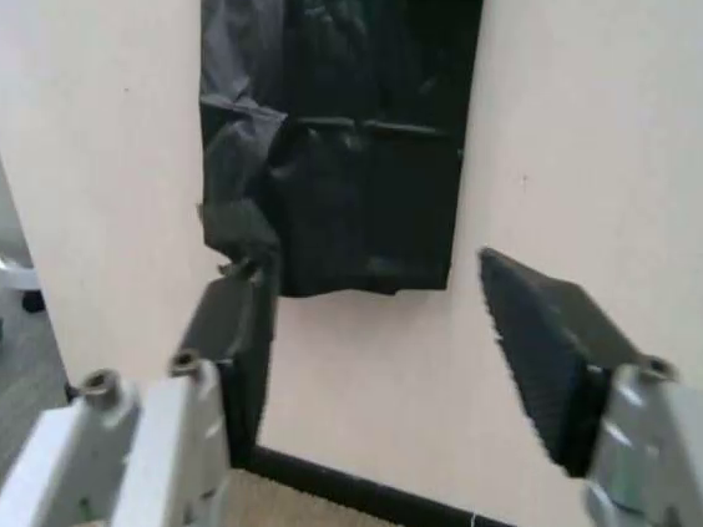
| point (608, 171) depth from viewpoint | 402 mm |
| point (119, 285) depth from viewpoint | 656 mm |
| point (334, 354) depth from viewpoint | 578 mm |
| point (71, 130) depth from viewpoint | 571 mm |
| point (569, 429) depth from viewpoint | 92 mm |
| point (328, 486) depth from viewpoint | 672 mm |
